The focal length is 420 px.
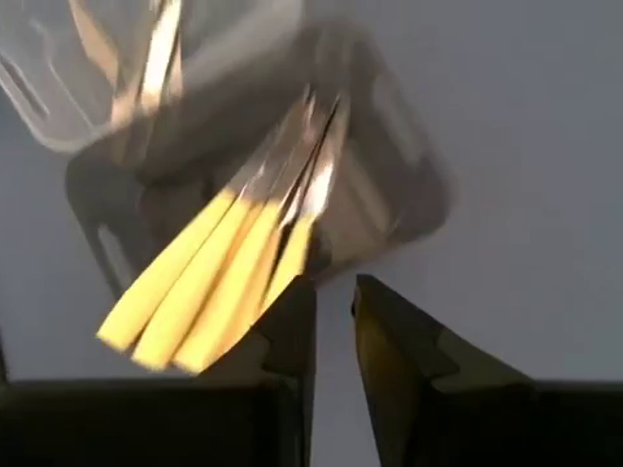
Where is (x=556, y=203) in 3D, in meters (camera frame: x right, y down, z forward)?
(0.182, -0.023, 0.321)

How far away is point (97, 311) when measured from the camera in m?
0.30

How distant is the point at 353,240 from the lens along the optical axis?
1.028 ft

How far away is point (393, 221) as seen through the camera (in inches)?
12.45

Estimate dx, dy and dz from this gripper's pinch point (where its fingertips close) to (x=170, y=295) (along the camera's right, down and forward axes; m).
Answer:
(-0.082, 0.015, 0.116)

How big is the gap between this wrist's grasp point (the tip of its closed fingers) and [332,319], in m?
0.20

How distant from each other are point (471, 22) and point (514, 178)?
124 mm

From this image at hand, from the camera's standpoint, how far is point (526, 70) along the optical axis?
0.33 metres

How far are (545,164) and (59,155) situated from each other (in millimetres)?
368

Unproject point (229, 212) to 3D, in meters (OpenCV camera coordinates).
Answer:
(-0.051, -0.013, 0.258)

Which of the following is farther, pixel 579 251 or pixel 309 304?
pixel 579 251

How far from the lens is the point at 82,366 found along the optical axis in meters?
0.30

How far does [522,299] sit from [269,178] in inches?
8.09

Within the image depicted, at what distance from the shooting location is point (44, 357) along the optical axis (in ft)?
0.99

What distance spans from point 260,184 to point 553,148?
0.22 m

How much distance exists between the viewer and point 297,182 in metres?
0.28

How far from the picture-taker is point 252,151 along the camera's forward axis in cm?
31.4

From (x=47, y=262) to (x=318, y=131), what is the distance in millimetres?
225

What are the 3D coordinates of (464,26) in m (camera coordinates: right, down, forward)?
(0.117, -0.159, 0.327)

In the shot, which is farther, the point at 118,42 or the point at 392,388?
the point at 118,42

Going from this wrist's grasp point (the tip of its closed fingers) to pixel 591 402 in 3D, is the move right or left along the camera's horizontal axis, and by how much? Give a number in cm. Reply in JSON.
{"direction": "right", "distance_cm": 1.9}

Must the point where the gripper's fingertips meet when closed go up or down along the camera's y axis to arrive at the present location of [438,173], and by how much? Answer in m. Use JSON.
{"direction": "up", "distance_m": 0.064}

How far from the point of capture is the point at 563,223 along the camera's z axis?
32.0cm

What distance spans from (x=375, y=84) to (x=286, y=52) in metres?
0.07
